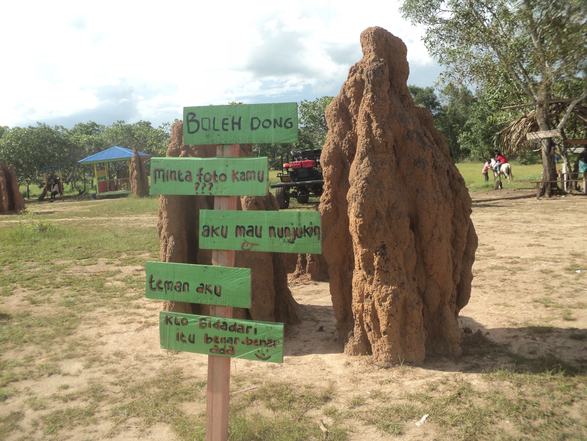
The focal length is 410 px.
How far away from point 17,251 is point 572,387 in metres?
11.2

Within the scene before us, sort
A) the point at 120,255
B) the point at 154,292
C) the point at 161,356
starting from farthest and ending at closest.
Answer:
the point at 120,255 → the point at 161,356 → the point at 154,292

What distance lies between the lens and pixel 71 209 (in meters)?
21.1

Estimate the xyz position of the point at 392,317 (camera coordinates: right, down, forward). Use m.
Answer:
(0.97, 0.95, 4.06)

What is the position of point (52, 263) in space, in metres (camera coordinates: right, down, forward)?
(-5.23, 0.93, 8.99)

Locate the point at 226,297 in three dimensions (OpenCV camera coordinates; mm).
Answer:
(-467, 536, 2902)

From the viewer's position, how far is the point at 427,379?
388 centimetres

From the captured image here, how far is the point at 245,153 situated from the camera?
626cm

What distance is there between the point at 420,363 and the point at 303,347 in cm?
140

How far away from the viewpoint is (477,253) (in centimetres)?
862

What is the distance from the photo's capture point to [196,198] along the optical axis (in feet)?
18.9

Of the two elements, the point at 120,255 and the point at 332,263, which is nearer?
the point at 332,263

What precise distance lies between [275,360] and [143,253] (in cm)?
783

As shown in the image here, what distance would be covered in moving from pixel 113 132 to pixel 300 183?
29.7 meters

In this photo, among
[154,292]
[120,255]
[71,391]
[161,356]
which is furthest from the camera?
[120,255]

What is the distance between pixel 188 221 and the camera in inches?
224

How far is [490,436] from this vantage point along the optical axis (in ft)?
9.96

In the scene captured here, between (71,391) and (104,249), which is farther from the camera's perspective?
(104,249)

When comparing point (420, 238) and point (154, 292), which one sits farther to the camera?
point (420, 238)

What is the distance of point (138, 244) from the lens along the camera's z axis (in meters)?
10.8

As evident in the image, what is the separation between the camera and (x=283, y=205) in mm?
17547

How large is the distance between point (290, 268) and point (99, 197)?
23.6 metres

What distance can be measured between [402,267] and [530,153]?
115ft
